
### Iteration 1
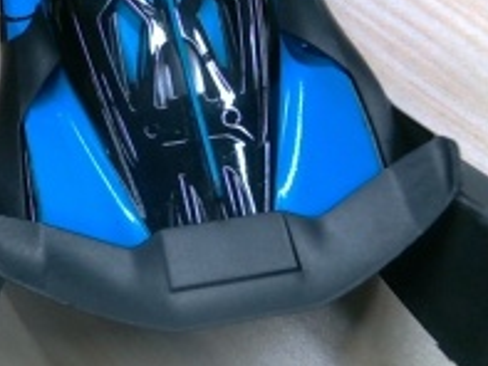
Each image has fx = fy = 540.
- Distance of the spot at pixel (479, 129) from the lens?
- The image puts the spot at pixel (479, 129) at a depth of 12.8 centimeters.

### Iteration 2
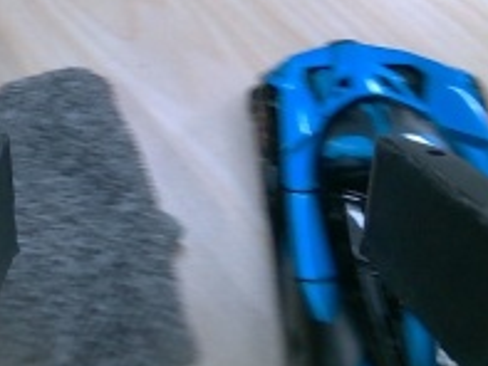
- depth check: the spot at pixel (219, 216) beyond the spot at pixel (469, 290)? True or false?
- true
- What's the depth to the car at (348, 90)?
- The camera sees the car at (348, 90) at a depth of 17.0 centimeters.

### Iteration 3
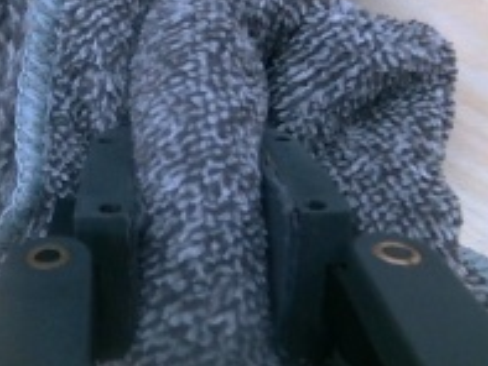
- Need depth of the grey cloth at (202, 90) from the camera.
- The grey cloth at (202, 90) sits 8.2 centimeters from the camera.
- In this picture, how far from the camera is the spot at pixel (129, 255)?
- The spot at pixel (129, 255) lies at roughly 7.0 centimeters from the camera.
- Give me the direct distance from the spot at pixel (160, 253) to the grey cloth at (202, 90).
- Taking depth into account, the spot at pixel (160, 253) and the grey cloth at (202, 90) are 2.6 centimeters apart.
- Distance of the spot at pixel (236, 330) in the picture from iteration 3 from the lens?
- Measured from the camera, the spot at pixel (236, 330) in the picture from iteration 3 is 7.3 centimeters away.
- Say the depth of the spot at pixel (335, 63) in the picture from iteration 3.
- The spot at pixel (335, 63) in the picture from iteration 3 lies at roughly 9.7 centimeters from the camera.
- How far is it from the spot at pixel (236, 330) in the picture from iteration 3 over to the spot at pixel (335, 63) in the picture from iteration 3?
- The Euclidean distance from the spot at pixel (236, 330) in the picture from iteration 3 to the spot at pixel (335, 63) in the picture from iteration 3 measures 5.0 centimeters.
